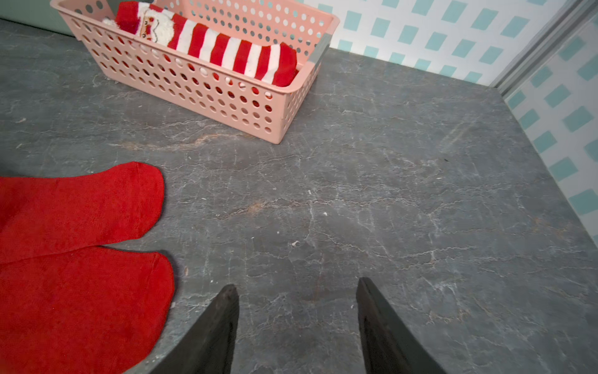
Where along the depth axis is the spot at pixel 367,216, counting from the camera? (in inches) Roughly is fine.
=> 10in
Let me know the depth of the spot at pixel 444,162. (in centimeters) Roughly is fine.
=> 31cm
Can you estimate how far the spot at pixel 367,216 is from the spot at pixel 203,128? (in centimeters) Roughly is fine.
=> 23cm
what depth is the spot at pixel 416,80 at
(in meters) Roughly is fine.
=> 0.43m
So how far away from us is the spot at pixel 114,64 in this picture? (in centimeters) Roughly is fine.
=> 27cm
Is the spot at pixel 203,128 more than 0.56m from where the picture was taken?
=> no
